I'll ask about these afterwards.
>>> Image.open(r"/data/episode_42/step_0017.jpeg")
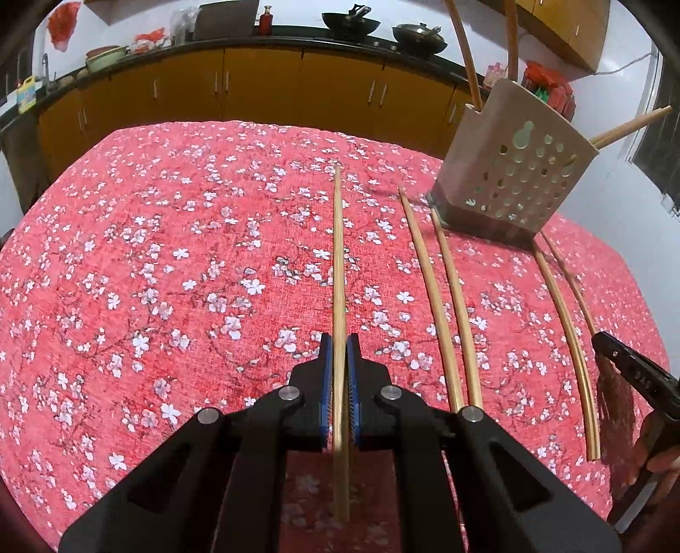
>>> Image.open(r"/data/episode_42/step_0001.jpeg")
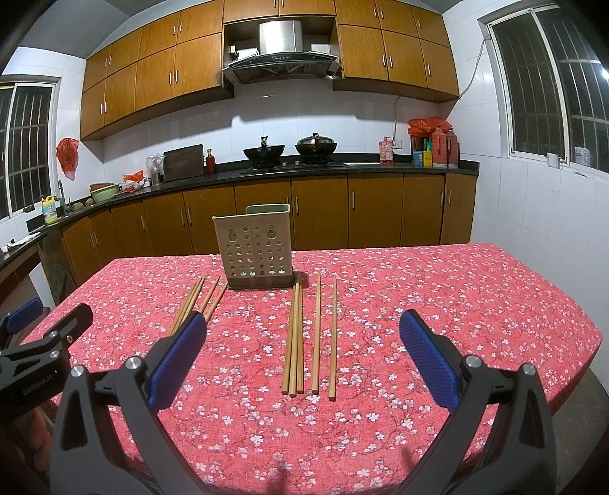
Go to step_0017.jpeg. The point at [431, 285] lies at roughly 166 mm from the camera.
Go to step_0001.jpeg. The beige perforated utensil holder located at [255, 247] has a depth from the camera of 398 mm.
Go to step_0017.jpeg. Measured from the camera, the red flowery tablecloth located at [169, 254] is 143 mm away.
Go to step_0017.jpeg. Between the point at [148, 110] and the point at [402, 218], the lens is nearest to the point at [402, 218].
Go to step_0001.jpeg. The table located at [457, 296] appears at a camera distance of 352 mm.
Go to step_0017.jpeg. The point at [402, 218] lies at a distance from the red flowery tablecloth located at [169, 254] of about 181 mm.
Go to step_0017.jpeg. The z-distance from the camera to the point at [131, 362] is 97 mm.
